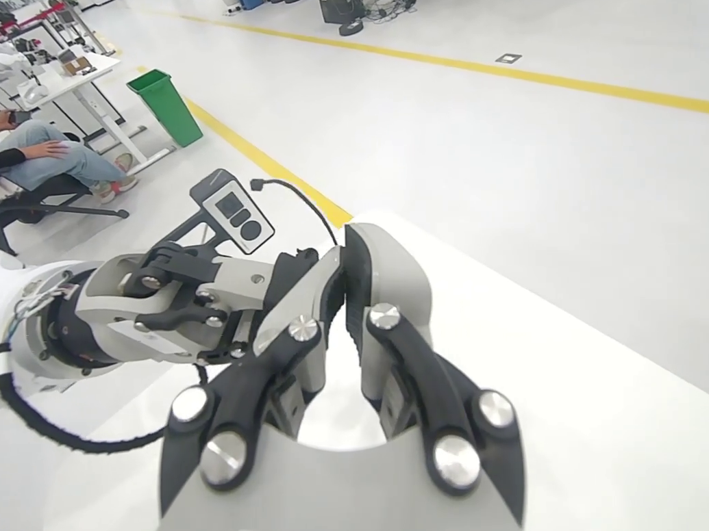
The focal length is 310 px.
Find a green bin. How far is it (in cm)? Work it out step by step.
Location: (164, 104)
Edge pixels: (155, 117), (180, 96)
Size in the image = √((180 − 155)² + (117 − 96)²) = 33 px
Physical size ≈ 22.8 cm
Depth = focal length × physical size / size in the image = 310 × 22.8 / 33 = 214.2 cm
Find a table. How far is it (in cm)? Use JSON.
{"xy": [563, 384], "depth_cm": 31.4}
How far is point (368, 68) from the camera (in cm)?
247.0
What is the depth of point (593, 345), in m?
0.327
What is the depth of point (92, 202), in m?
2.079
